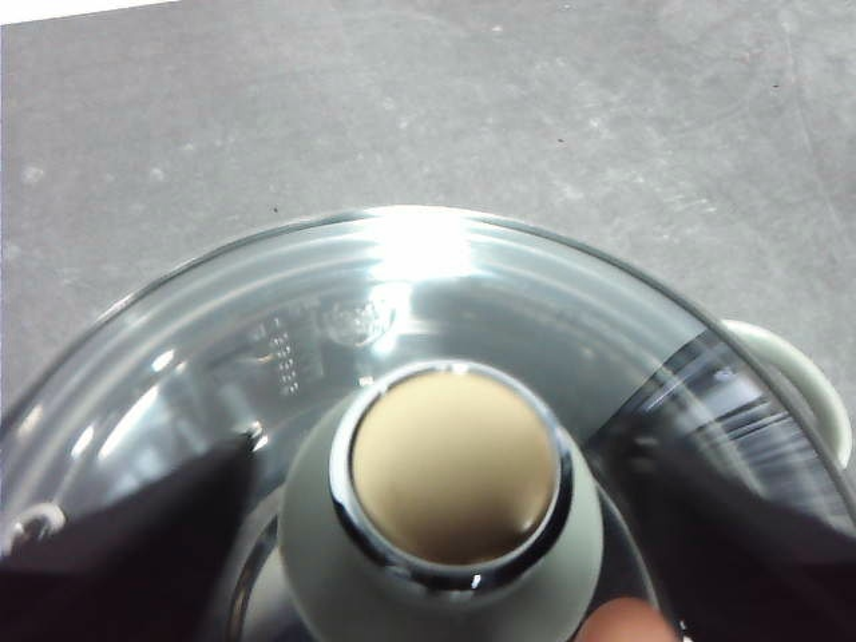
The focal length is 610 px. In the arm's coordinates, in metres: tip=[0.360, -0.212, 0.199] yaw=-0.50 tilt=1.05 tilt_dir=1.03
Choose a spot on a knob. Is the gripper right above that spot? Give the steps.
Knob: at (452, 467)
Where the gripper would land: (443, 467)
Gap right in the picture ≈ 0.001 m
Gap up in the picture ≈ -0.006 m
Picture right, in the arm's axes = (cos(yaw), sin(yaw)) = (cos(-0.50), sin(-0.50)) = (0.878, -0.479)
Picture up, in the arm's axes = (-sin(yaw), cos(yaw)) = (0.479, 0.878)
Move = gap right × picture right + gap up × picture up = 0.001 × (0.878, -0.479) + (-0.006) × (0.479, 0.878) = (-0.002, -0.006) m
Goal = tip + move = (0.360, -0.212) + (-0.002, -0.006) = (0.358, -0.218) m
Length of the move = √((-0.002)² + (-0.006)²) = 0.006 m
Lined up (within 0.02 m)? 0.006 < 0.02, so yes
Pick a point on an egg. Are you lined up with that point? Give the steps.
Egg: at (627, 621)
Where the gripper would land: (443, 467)
Gap right in the picture ≈ 0.069 m
Gap up in the picture ≈ -0.003 m
Picture right, in the arm's axes = (cos(yaw), sin(yaw)) = (cos(-0.50), sin(-0.50)) = (0.878, -0.479)
Picture up, in the arm's axes = (-sin(yaw), cos(yaw)) = (0.479, 0.878)
Move = gap right × picture right + gap up × picture up = 0.069 × (0.878, -0.479) + (-0.003) × (0.479, 0.878) = (0.059, -0.036) m
Goal = tip + move = (0.360, -0.212) + (0.059, -0.036) = (0.419, -0.248) m
Length of the move = √(0.059² + (-0.036)²) = 0.069 m
Lined up (within 0.02 m)? 0.069 ≥ 0.02, so no
